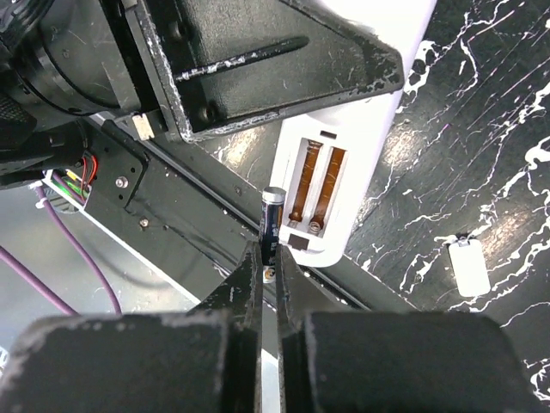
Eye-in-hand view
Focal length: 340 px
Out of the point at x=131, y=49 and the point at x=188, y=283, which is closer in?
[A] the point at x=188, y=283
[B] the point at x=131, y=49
[B]
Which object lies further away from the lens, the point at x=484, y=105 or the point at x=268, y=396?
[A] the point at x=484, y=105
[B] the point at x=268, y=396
[B]
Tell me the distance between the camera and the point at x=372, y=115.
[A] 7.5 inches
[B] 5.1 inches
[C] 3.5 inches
[B]
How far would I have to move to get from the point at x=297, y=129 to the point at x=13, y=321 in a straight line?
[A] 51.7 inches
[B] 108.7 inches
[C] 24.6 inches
[C]
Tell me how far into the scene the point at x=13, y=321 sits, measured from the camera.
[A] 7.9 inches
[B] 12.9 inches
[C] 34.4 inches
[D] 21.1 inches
[D]
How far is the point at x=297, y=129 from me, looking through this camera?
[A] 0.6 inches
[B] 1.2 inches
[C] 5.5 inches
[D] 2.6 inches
[C]
